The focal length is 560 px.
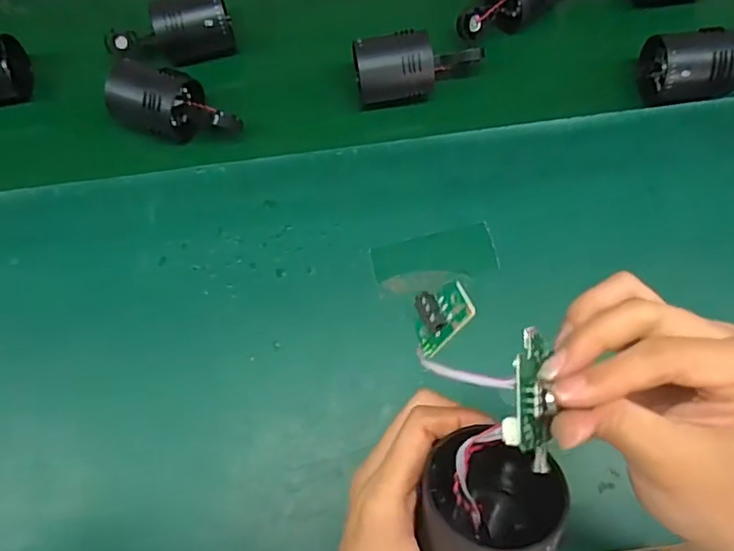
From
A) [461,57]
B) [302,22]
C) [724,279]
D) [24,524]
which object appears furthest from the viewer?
[302,22]

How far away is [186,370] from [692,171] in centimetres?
45.1

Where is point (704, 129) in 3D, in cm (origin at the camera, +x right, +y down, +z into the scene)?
(29.6, -12.8, 49.5)

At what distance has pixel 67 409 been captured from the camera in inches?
16.91

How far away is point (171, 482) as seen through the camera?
41.4cm

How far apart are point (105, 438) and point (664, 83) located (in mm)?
545

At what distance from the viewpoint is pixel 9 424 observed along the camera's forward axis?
16.80 inches

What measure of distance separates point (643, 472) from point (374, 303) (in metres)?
0.26

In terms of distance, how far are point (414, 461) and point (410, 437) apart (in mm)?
10

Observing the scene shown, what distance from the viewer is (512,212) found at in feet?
1.56

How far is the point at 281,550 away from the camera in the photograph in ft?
1.27

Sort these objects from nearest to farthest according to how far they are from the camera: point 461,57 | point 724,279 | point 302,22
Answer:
point 724,279, point 461,57, point 302,22

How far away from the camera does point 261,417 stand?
42.3 centimetres

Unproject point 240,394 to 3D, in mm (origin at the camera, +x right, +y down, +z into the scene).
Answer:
(-96, 91, 430)

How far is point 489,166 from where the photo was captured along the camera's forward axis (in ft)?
1.61

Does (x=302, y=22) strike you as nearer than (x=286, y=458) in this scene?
No

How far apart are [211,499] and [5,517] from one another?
0.15 meters

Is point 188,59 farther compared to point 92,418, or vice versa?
point 188,59

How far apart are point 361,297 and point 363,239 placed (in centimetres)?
5.1

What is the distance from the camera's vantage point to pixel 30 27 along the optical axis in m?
0.60

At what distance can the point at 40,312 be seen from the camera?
459 mm

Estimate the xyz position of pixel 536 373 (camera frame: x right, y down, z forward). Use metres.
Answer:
(0.064, 0.037, 0.212)

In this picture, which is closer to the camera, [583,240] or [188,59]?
[583,240]
